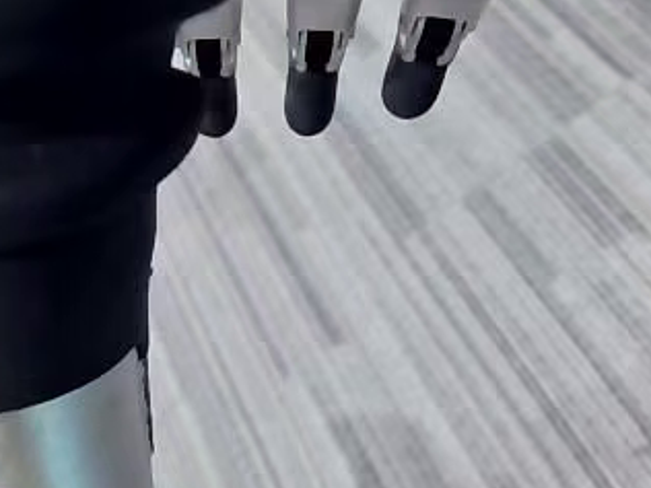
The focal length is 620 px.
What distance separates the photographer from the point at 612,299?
607 mm

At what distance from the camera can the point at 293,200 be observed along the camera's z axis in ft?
2.48

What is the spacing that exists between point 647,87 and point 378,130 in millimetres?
255

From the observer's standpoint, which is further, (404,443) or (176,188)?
(176,188)

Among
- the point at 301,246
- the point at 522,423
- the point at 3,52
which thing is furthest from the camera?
the point at 301,246

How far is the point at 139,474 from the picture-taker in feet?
0.22

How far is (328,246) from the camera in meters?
0.72

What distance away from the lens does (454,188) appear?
69.4 cm

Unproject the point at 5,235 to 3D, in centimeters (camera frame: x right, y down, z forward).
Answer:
(-2.5, -0.1, 4.5)

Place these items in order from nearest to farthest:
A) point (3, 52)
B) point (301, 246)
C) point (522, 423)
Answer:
point (3, 52)
point (522, 423)
point (301, 246)

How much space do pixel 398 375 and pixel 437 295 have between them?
3.59 inches

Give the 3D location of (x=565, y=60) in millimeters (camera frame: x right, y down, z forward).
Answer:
(239, -187, 696)

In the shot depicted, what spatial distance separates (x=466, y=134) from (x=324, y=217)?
0.17 m

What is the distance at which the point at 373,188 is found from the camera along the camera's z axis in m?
0.72

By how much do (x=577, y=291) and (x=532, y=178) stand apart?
0.12 m

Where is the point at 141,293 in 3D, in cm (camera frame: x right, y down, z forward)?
(-1.9, 0.5, 6.1)

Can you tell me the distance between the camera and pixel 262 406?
70.1 centimetres

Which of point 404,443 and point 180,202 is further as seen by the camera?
point 180,202

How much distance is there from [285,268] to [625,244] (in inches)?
13.24

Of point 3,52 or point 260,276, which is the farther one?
point 260,276

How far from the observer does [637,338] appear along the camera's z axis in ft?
1.94

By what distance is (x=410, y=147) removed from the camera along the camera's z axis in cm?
72.1
